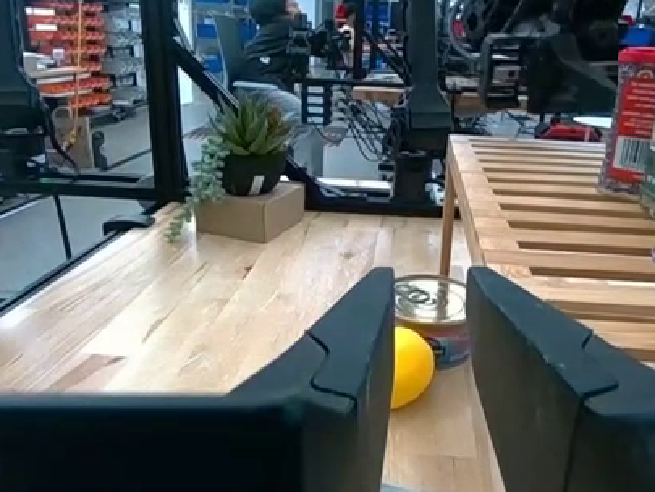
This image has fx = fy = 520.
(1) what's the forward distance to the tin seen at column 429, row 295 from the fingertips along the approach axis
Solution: Approx. 29.4 centimetres
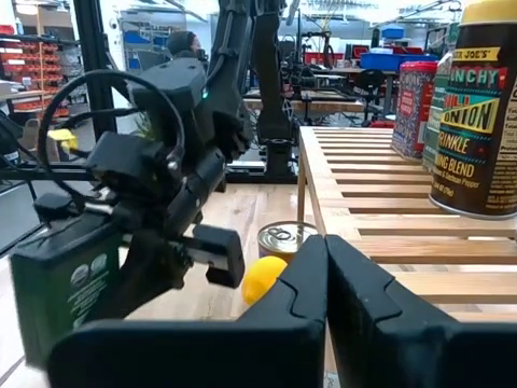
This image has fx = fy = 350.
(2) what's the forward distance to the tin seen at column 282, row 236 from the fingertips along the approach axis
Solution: Approx. 29.7 centimetres
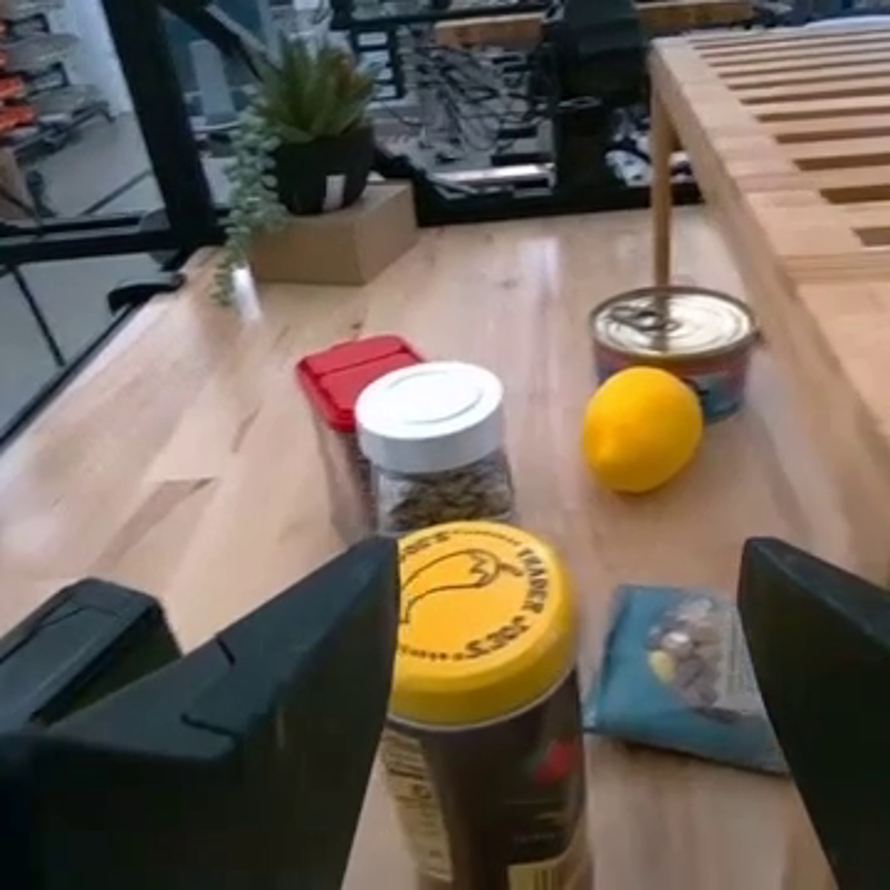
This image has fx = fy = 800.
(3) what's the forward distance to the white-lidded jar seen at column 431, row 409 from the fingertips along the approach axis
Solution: Approx. 12.9 centimetres
